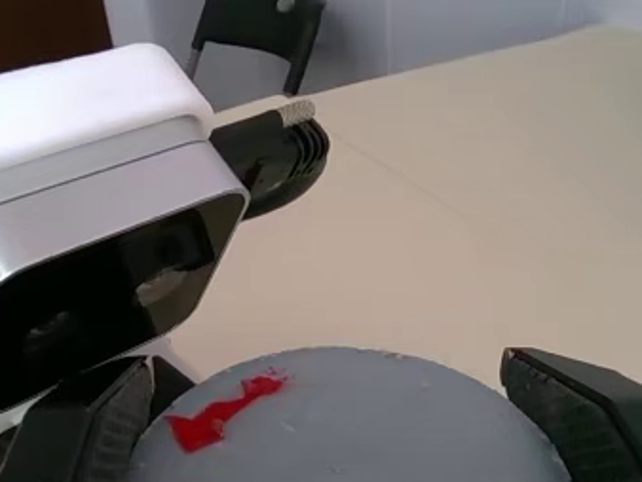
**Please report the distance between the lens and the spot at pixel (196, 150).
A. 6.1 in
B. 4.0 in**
B

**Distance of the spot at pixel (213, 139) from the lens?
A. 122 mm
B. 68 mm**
A

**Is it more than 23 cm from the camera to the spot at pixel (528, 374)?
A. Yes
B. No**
B

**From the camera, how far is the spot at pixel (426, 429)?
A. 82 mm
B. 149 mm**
A

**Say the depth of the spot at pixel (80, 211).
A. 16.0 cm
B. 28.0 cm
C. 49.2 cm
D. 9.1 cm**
D

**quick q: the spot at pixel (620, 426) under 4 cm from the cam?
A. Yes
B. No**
B

